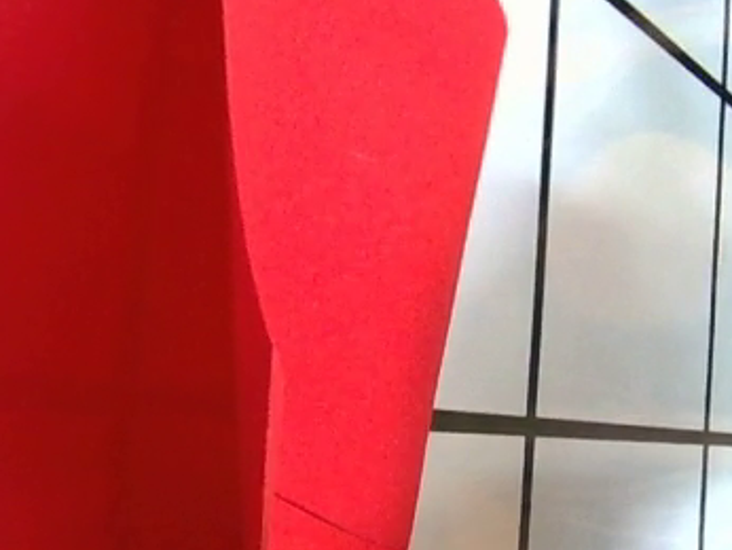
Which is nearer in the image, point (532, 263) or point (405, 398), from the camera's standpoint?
point (405, 398)

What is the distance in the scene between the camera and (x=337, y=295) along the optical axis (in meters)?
0.130

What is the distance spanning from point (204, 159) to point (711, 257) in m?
0.189

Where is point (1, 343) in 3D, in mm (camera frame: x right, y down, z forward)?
(-40, 7, 87)

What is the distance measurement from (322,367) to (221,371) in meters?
0.020

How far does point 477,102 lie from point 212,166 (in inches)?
2.62

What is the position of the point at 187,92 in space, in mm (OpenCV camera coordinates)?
(-23, -24, 110)

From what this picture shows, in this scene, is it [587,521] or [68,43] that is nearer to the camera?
[68,43]

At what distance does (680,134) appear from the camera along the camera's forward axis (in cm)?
24.1

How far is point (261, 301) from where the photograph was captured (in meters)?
0.118

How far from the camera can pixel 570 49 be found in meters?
0.193

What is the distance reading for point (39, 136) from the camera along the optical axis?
93mm

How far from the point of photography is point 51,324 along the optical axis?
3.63 inches

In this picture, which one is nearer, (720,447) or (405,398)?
(405,398)

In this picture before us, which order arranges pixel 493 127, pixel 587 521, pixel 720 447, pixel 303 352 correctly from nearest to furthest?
pixel 303 352 < pixel 493 127 < pixel 587 521 < pixel 720 447

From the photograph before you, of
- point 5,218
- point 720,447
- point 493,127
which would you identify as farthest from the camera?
point 720,447

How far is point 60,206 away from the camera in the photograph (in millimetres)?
94

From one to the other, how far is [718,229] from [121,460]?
211 mm

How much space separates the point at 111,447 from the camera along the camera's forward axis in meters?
0.097

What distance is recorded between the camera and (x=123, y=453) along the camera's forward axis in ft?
0.324

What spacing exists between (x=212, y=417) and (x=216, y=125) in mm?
39

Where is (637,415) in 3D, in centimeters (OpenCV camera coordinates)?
(6.6, 3.5, 21.5)
